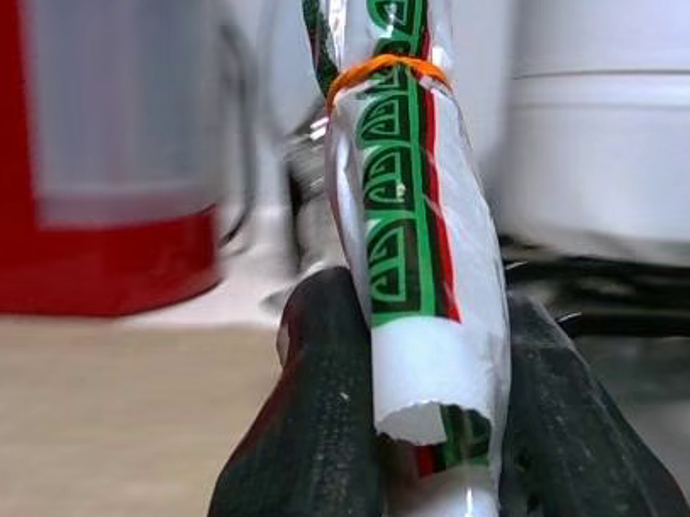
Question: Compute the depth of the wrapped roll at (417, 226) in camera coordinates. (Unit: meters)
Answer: I'd say 0.07 meters.

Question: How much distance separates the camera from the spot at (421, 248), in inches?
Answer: 3 inches from the camera.

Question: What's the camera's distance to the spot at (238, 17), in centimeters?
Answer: Roughly 51 centimeters.

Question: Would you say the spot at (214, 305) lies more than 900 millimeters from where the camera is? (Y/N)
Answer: N

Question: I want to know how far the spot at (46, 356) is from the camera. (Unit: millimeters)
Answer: Depth: 298 millimeters.

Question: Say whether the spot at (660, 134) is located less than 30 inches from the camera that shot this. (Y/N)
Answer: Y

